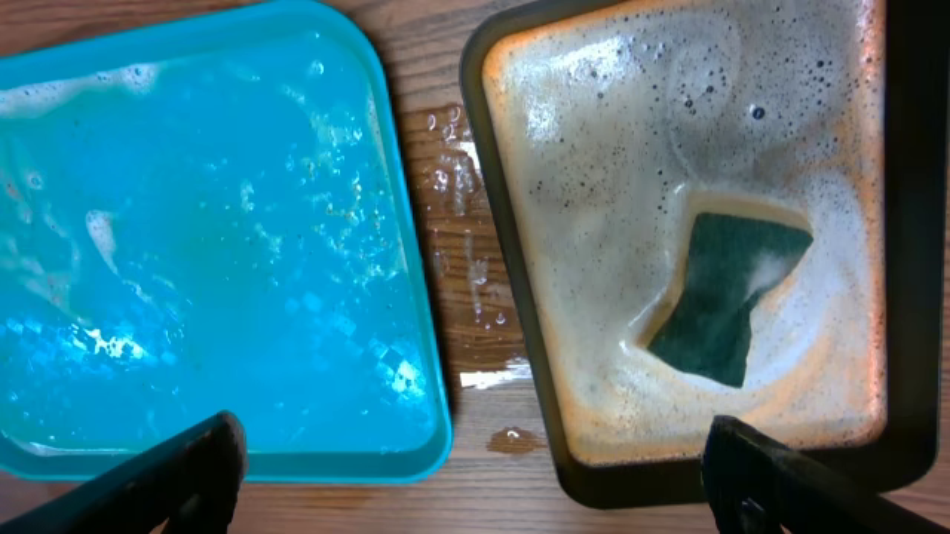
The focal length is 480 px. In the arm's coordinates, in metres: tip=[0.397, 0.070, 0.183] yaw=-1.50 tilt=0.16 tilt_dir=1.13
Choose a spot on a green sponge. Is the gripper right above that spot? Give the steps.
Green sponge: pixel (728, 298)
Spot straight below the gripper: (519, 217)
Offset right in the picture ≈ 0.104 m
Offset up in the picture ≈ -0.031 m
Picture right, in the arm's axes = (cos(yaw), sin(yaw)) = (cos(-1.50), sin(-1.50)) = (0.071, -0.997)
Picture up, in the arm's axes = (-sin(yaw), cos(yaw)) = (0.997, 0.071)
Move = offset right * picture right + offset up * picture up = 0.104 * (0.071, -0.997) + (-0.031) * (0.997, 0.071) = (-0.024, -0.106) m
New position = tip + move = (0.397, 0.070) + (-0.024, -0.106) = (0.373, -0.036) m
Length of the move = sqrt((-0.024)^2 + (-0.106)^2) = 0.109 m
Lined up (within 0.02 m)? 0.109 >= 0.02, so no
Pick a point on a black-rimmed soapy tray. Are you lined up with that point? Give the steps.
Black-rimmed soapy tray: pixel (511, 252)
Spot straight below the gripper: (519, 217)
Offset right in the picture ≈ -0.004 m
Offset up in the picture ≈ -0.019 m
Picture right, in the arm's axes = (cos(yaw), sin(yaw)) = (cos(-1.50), sin(-1.50)) = (0.071, -0.997)
Picture up, in the arm's axes = (-sin(yaw), cos(yaw)) = (0.997, 0.071)
Move = offset right * picture right + offset up * picture up = -0.004 * (0.071, -0.997) + (-0.019) * (0.997, 0.071) = (-0.019, 0.003) m
New position = tip + move = (0.397, 0.070) + (-0.019, 0.003) = (0.378, 0.073) m
Length of the move = sqrt((-0.019)^2 + 0.003^2) = 0.019 m
Lined up (within 0.02 m)? 0.019 < 0.02, so yes
